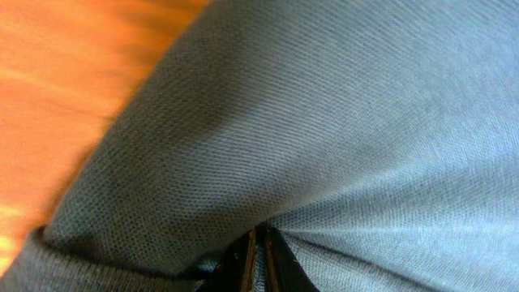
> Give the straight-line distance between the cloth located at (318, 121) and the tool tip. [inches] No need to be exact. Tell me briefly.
Around 2 in, I'd say.
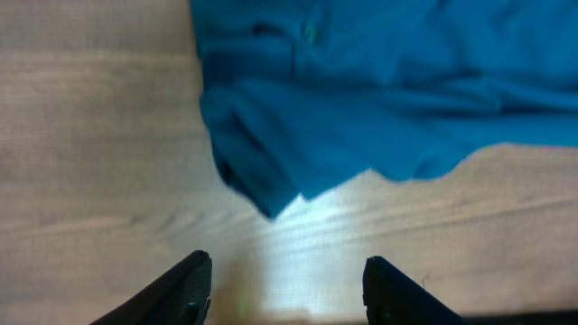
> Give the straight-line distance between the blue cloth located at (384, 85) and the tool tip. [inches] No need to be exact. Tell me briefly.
Around 8 in, I'd say.
